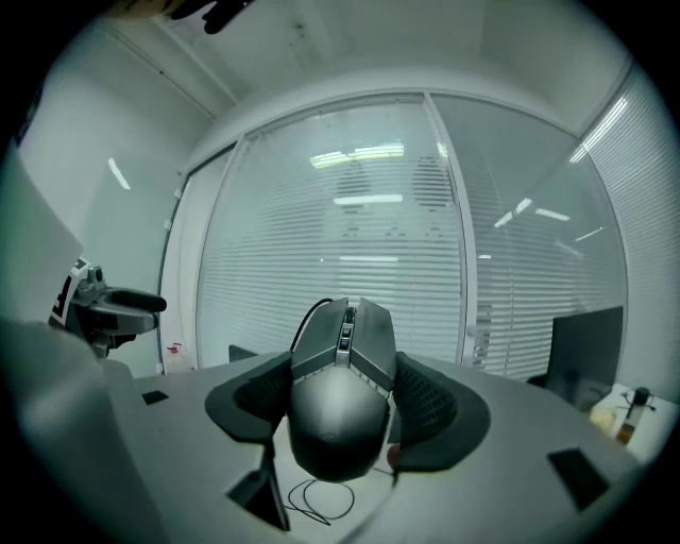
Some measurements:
estimated 3D distance, the spot at pixel <430, 337> to the spot at pixel <319, 341>: 49 centimetres
pixel of the computer mouse: <340, 400>
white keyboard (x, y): no white keyboard in this image
